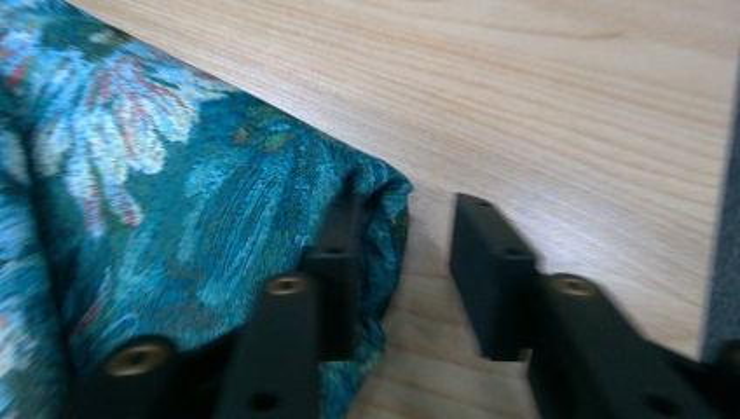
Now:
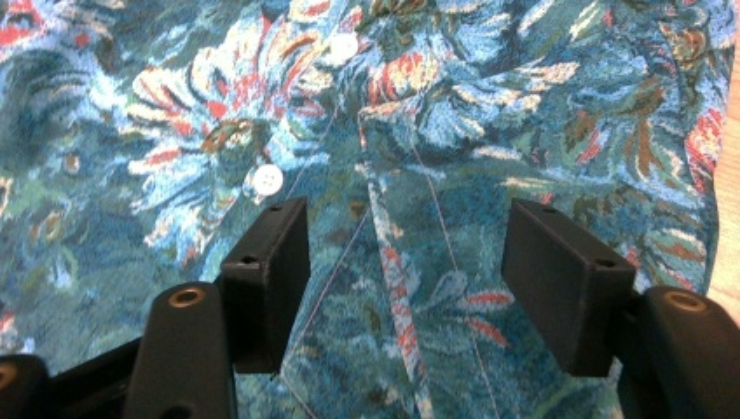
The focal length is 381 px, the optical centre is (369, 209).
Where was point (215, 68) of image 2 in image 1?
out of view
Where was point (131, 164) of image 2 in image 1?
out of view
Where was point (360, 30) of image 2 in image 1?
out of view
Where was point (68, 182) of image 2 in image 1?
out of view
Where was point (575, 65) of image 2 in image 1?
out of view
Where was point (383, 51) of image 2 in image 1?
out of view
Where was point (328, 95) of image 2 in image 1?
out of view
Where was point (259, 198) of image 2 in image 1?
out of view
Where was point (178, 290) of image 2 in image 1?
on the gripper
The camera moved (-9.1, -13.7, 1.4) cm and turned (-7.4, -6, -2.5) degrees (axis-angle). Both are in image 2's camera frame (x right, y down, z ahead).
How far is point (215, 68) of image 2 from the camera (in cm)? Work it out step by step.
Match in image 1: out of view, so can't triangulate
Depth ≈ 17.8 cm
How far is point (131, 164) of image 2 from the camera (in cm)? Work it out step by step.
Match in image 1: out of view, so can't triangulate
Depth ≈ 16.9 cm
